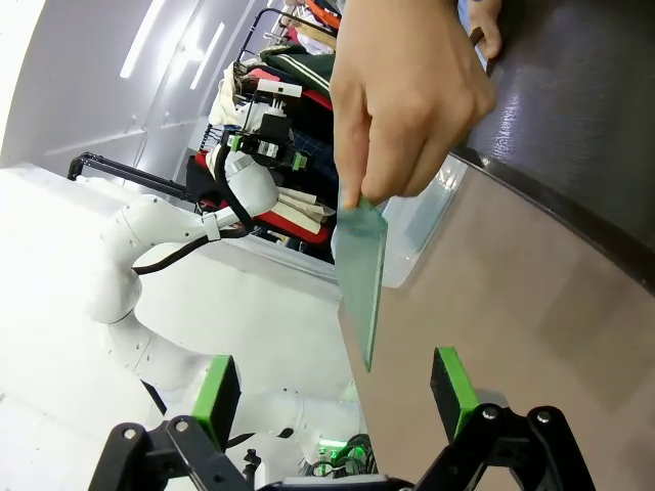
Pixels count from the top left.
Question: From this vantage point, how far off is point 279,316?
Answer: approx. 189.4 cm

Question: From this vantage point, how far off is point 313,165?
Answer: approx. 170.7 cm

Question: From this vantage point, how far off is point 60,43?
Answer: approx. 146.1 cm

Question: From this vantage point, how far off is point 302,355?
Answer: approx. 199.2 cm

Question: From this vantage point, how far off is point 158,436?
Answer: approx. 10.5 cm

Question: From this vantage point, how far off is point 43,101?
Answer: approx. 158.8 cm

